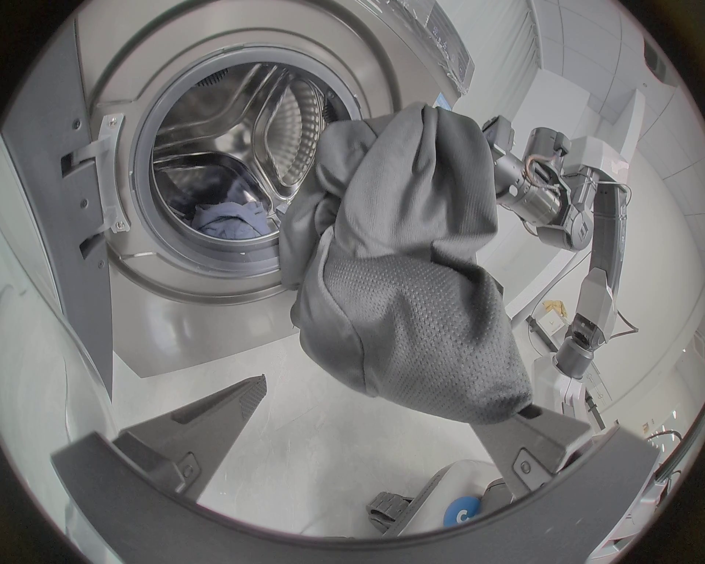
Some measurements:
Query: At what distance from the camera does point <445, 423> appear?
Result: 56.2 cm.
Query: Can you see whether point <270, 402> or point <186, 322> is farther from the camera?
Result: Point <270, 402>.
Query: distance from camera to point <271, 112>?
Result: 35.0 cm.
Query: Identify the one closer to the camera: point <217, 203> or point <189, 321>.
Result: Point <189, 321>.
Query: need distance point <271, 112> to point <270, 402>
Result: 72.4 cm.
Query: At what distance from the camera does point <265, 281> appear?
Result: 35.0 cm.
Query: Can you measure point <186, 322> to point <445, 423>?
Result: 84.2 cm.
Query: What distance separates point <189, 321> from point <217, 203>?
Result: 36.5 cm.
